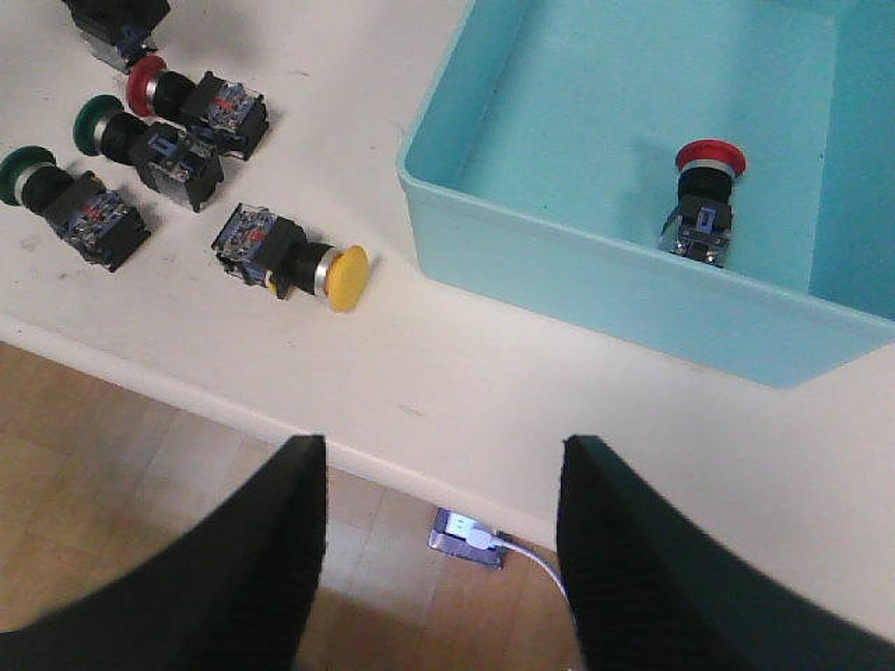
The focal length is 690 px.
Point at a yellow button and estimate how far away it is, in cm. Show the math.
Location: (350, 271)
Edge pixels: (334, 309), (358, 248)
Apparent size = sqrt((358 - 334)**2 + (309 - 248)**2) = 66 px
Real size ~ 3.6 cm
Distance = focal length * real size / apparent size = 690 * 3.6 / 66 = 37.6 cm
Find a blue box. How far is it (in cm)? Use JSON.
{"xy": [564, 105], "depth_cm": 45.4}
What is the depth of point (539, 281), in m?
0.36
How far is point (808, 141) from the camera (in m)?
0.45
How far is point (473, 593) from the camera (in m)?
1.02
